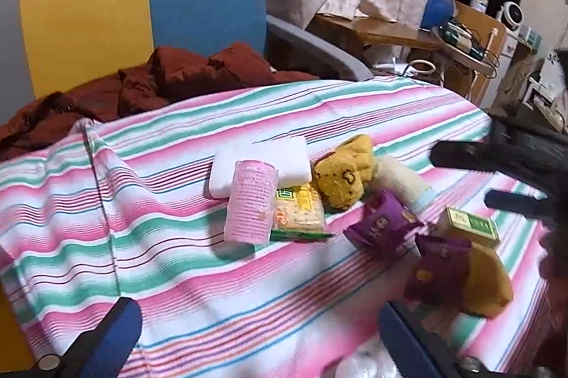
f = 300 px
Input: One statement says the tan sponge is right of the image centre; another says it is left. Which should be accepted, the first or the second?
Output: the first
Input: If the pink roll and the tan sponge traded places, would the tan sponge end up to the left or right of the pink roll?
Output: left
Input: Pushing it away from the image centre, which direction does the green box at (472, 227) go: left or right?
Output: right
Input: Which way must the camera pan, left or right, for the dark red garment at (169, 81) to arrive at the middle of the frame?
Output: left
